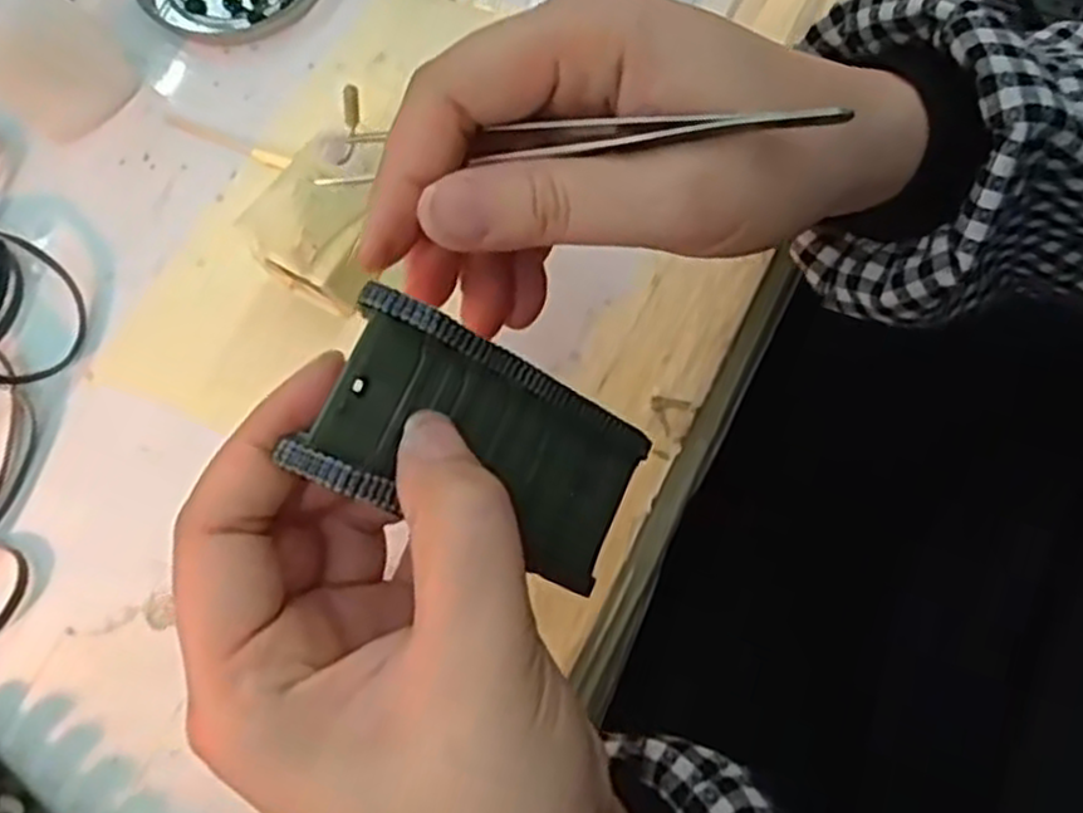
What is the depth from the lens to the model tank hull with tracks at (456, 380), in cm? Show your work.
Edges: (277, 443), (592, 586)
Actual span parallel to the image plane ≈ 8.1 cm
Span in the image = √((592 - 277)² + (586 - 443)²) = 346 px
Focal length ≈ 910 px
Depth = focal length × actual span / span in the image = 910 × 8.1 / 346 = 21.3 cm
